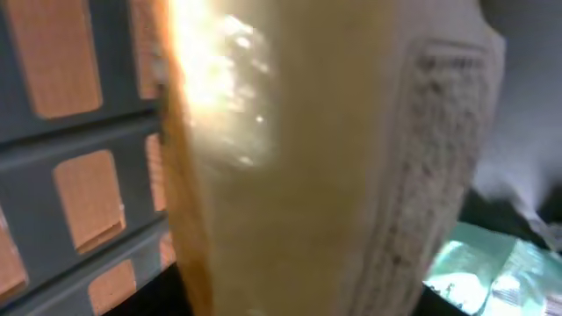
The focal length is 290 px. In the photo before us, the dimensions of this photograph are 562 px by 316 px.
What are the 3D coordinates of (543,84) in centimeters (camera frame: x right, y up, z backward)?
(8.9, 2.5, -9.7)

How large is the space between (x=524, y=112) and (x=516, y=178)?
26 mm

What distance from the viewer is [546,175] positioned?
0.346 ft

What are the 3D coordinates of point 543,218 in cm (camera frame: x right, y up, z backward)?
(10.2, -2.3, -11.0)

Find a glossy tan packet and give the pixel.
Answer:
(334, 158)

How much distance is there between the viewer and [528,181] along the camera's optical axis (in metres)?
0.109

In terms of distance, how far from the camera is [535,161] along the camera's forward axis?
0.105m

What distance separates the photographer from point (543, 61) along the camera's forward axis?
0.095 metres

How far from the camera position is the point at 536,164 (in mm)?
105

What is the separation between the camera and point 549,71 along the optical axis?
9.5cm

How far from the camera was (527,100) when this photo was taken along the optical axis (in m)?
0.100

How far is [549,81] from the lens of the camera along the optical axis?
0.315 feet
